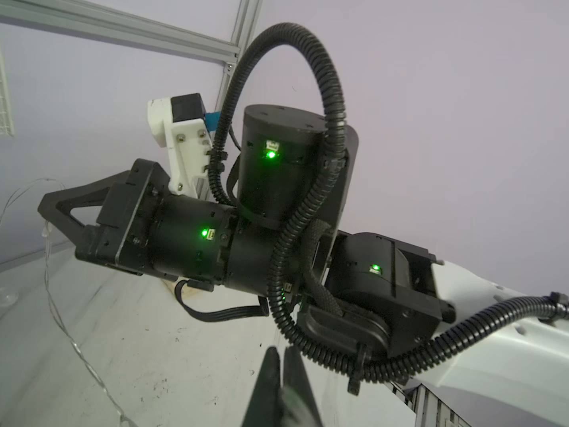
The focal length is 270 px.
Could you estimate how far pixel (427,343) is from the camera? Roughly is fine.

0.15 m

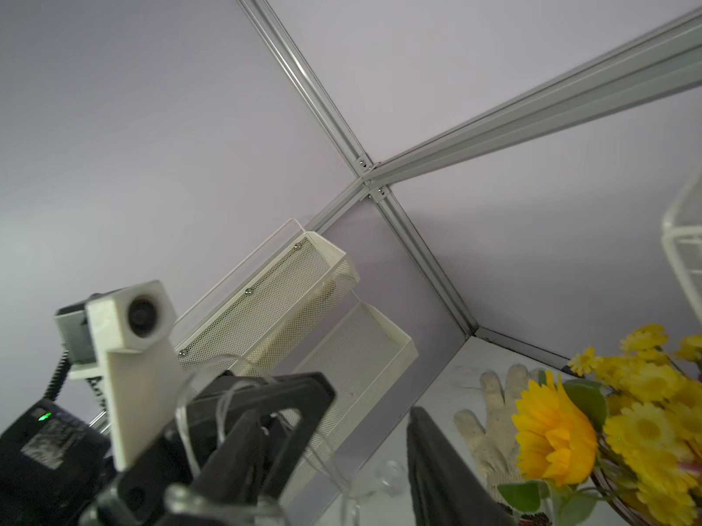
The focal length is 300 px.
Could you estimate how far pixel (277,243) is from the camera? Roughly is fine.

0.54 m

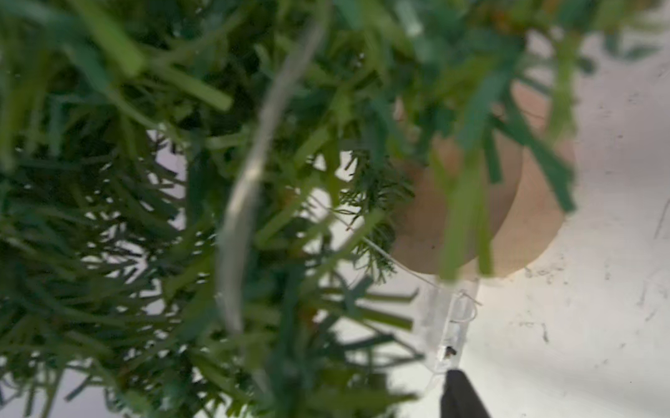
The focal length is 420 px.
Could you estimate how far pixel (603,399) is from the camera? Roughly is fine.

0.18 m

